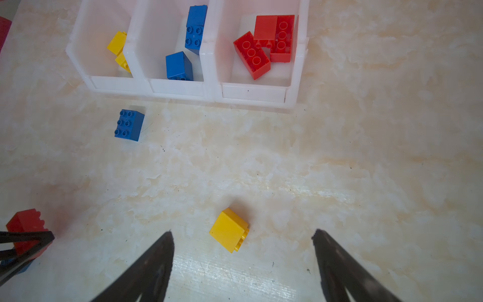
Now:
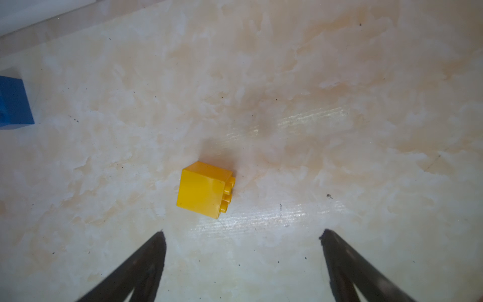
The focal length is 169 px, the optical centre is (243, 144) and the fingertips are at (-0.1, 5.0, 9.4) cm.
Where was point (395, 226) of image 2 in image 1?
out of view
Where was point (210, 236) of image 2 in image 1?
[217, 265]
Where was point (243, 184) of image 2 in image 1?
[252, 236]
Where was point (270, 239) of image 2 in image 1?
[258, 286]
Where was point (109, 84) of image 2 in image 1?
[193, 138]
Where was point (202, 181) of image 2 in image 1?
[231, 223]
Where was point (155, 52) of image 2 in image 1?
[228, 133]
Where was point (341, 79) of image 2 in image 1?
[333, 194]
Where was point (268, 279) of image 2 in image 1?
out of view
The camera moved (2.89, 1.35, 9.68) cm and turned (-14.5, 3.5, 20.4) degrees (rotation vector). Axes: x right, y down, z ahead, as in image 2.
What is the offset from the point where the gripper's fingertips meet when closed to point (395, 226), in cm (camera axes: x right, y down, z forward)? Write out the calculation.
In image 1: out of view, so can't triangulate
Depth by eye: about 15.3 cm
Right of the camera: about 13.8 cm
Down from the camera: about 7.0 cm
Offset = (right, down, depth) - fingertips = (13.8, 7.0, 15.3) - (-0.1, 5.0, 9.4) = (13.9, 2.0, 5.9) cm
If I closed now, would that point be between the fingertips? no
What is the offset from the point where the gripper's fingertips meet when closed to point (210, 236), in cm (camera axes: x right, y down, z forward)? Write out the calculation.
In image 1: (217, 265)
Lens distortion: small, but non-square pixels can throw off triangulation
Depth by eye: about 18.0 cm
Right of the camera: about -3.5 cm
Down from the camera: about 9.2 cm
Offset = (right, down, depth) - fingertips = (-3.5, 9.2, 18.0) - (-0.1, 5.0, 9.4) = (-3.4, 4.2, 8.6) cm
If I closed now, would that point be between the fingertips? no
